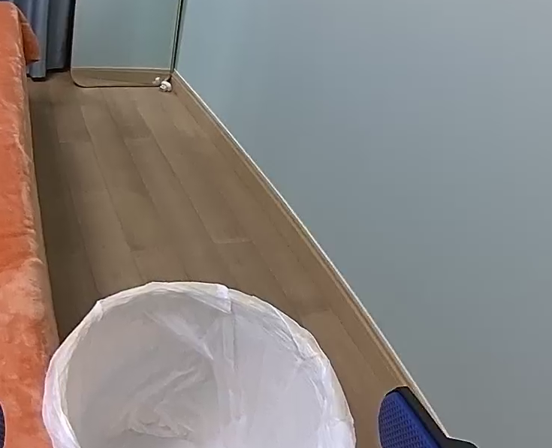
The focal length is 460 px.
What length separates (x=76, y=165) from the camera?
4.583ft

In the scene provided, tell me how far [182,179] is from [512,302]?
1.066 metres

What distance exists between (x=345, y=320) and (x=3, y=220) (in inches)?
36.19

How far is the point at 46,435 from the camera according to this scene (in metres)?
0.304

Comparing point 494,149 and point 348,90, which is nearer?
point 494,149

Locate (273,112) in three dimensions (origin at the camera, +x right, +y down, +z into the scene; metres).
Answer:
(0.000, -0.351, 1.452)

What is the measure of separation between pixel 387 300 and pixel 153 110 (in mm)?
1260

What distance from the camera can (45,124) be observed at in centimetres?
154.6

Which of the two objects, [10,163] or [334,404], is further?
[10,163]

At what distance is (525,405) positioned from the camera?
77.4 cm

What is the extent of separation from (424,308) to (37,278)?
32.27 inches

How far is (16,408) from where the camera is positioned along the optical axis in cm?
30.9

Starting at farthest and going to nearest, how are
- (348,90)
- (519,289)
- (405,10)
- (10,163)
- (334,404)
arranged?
(348,90)
(405,10)
(519,289)
(10,163)
(334,404)

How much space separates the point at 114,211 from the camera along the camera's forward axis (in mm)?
1272

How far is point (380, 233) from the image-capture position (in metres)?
1.112

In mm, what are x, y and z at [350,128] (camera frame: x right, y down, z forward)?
(194, -243, 1170)

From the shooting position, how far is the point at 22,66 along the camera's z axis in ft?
2.964
